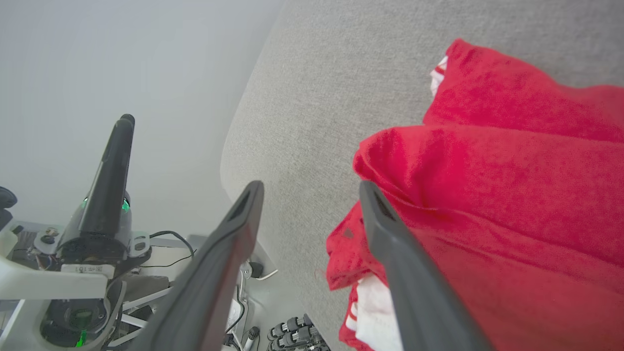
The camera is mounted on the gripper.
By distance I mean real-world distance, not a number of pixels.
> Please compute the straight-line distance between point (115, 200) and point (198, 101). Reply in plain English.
From point (115, 200) to point (198, 101) it is 571 millimeters.
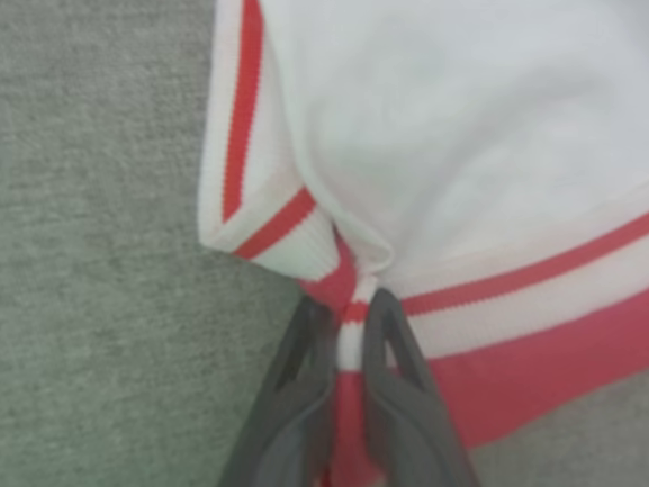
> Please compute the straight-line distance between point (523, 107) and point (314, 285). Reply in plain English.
From point (523, 107) to point (314, 285) it is 48 millimeters.
